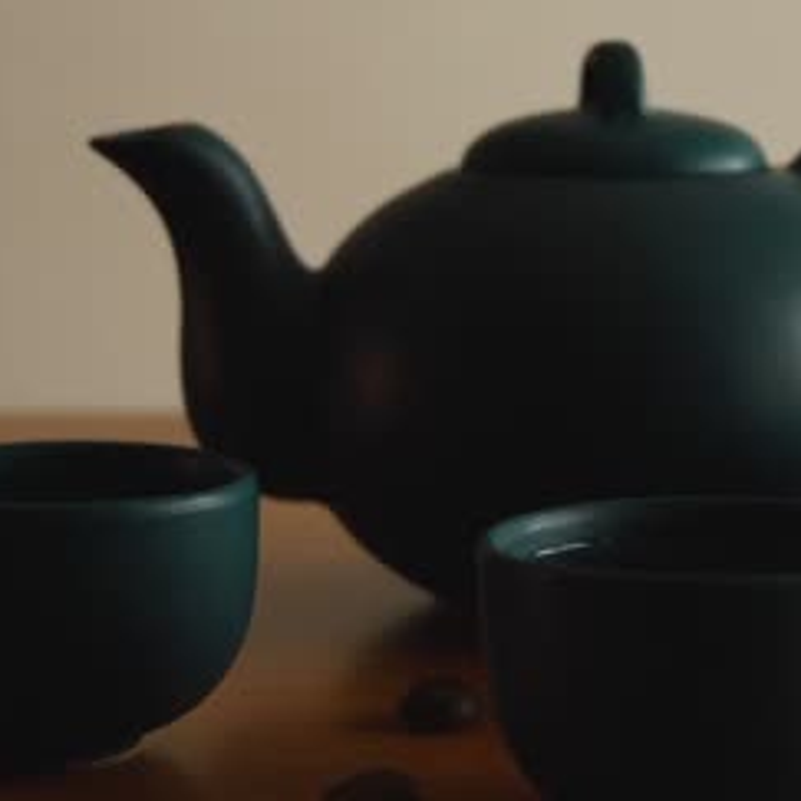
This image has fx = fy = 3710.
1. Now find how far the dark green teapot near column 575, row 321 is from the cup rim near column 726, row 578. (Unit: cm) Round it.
15
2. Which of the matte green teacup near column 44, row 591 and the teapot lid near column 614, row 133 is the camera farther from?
teapot lid
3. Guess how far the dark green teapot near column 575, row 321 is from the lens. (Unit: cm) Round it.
71
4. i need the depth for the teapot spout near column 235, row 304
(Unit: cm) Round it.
75
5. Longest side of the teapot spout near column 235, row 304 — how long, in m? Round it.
0.08
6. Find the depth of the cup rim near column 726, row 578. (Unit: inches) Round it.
22
